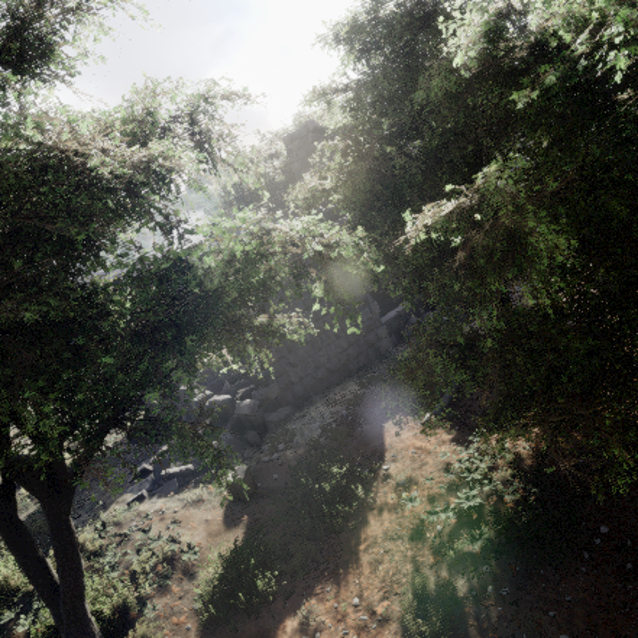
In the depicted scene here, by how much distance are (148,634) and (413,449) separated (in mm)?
5312

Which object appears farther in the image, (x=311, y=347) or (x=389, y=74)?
(x=311, y=347)

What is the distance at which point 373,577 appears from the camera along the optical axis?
6.96m

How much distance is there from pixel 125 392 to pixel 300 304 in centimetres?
852

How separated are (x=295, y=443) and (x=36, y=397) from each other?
24.7 ft

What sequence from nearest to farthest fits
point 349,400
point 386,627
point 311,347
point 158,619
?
point 386,627 < point 158,619 < point 349,400 < point 311,347

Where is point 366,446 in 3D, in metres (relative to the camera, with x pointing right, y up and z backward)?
(1.06, -2.73, -9.75)

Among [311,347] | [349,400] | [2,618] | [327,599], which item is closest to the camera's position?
[327,599]

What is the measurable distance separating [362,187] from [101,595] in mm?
7948

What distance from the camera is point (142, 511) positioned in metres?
10.2

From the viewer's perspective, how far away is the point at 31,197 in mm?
4065

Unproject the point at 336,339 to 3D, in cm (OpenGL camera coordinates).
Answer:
(59, -63, -1403)

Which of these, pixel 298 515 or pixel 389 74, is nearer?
pixel 389 74

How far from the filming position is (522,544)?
653 cm

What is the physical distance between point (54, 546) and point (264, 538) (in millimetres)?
3036

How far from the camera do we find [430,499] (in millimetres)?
7810

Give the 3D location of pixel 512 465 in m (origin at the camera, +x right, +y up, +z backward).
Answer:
(3.39, -2.55, -7.65)

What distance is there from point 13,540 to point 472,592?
6.26m

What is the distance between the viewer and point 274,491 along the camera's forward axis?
966cm

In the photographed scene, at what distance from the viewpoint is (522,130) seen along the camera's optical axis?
532 cm

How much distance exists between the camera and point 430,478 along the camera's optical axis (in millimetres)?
8058

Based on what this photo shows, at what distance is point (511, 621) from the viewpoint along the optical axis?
5.65m

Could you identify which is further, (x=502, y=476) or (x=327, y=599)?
(x=502, y=476)
